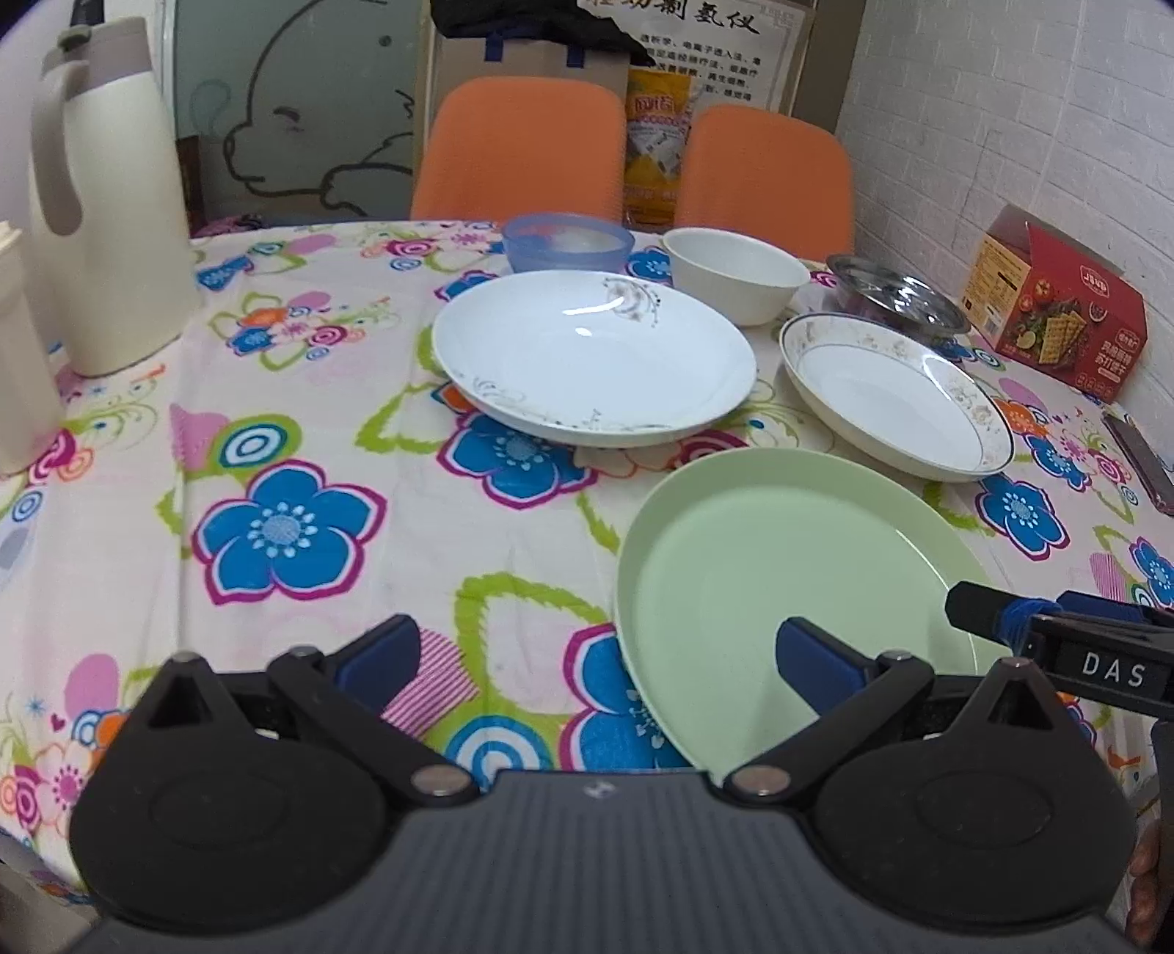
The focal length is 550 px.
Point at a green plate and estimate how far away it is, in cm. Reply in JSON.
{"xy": [756, 538], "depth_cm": 22.8}
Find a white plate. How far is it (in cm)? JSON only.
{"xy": [596, 359], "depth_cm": 31.5}
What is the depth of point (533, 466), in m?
0.24
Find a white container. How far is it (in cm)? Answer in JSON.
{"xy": [706, 273], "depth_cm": 33.4}
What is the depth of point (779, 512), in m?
0.24
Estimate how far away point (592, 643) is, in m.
0.18
